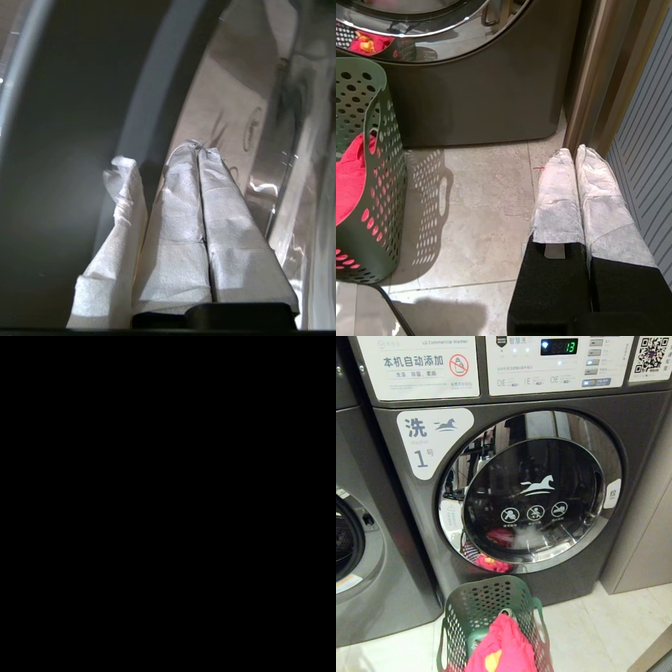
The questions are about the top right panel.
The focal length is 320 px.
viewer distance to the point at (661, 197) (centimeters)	29
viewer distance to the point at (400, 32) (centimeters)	63
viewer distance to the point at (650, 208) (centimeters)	32
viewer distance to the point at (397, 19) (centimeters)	63
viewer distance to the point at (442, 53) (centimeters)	66
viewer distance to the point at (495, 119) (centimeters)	83
